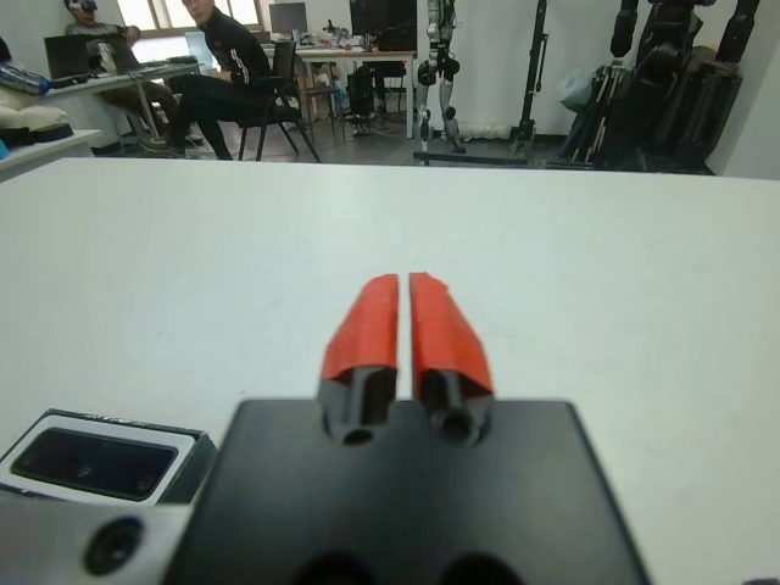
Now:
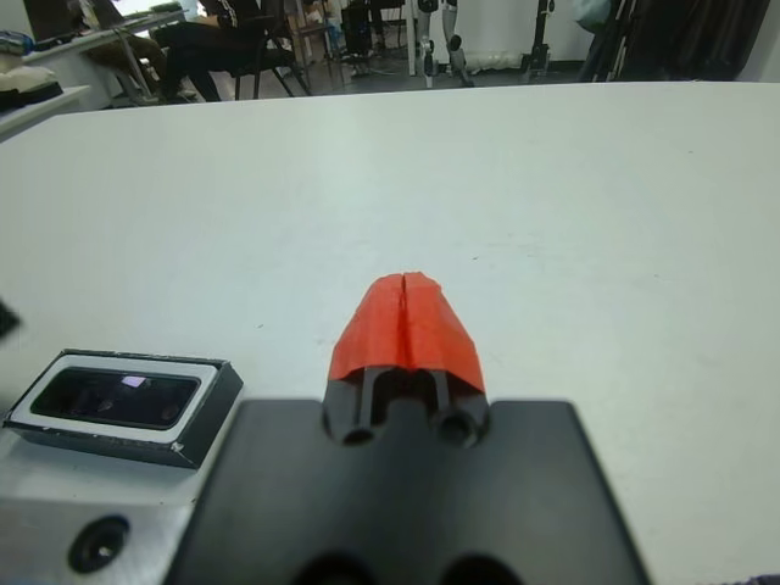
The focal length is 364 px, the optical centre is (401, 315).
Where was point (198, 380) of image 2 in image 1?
[175, 451]
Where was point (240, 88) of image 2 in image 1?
[246, 137]
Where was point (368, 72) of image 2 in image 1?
[369, 132]
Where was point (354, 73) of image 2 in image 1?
[355, 132]
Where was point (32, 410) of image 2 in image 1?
[12, 470]
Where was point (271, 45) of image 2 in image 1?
[279, 102]
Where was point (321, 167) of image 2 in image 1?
[315, 234]
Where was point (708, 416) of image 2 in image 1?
[655, 508]
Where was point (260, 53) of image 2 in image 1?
[268, 108]
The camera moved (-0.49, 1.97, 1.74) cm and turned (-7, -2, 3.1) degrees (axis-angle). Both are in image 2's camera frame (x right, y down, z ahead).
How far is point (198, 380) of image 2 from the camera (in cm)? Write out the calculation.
In image 1: (175, 451)
Lens distortion: small
With the camera's turn undone = (175, 451) rotated by (7, 2, -3.1) degrees = (206, 411)
Shift in y = 411 - 380 = 31 px
Pixels from centre = 411 - 315 = 96 px
Depth = (focal length * move down - pixels from centre * move ahead) / shift = (364 * 1.97 - 96 * 1.74) / 31 = (717.08 - 167.04) / 31 = 550.04 / 31 = 17.7 cm
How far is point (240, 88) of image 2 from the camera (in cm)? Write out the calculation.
In image 1: (246, 137)
Lens distortion: small
With the camera's turn undone = (246, 137) rotated by (7, 2, -3.1) degrees = (240, 91)
Shift in y = 91 - 88 = 3 px, too small to triangulate
Estimated depth ~ 277.7 cm
